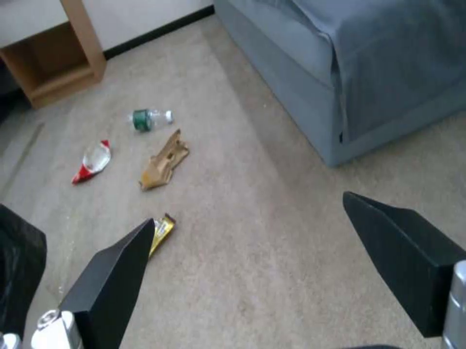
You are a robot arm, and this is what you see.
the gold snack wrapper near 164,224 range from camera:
0.60 metres
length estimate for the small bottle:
0.15 metres
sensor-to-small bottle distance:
0.90 metres
